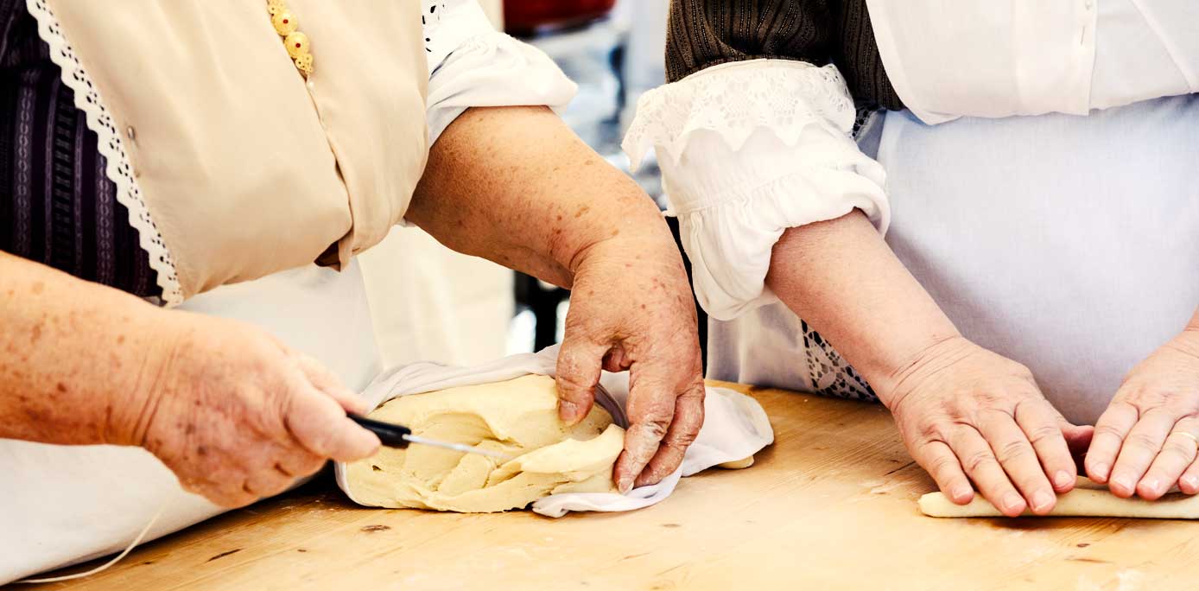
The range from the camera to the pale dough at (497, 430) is 1.33 meters.
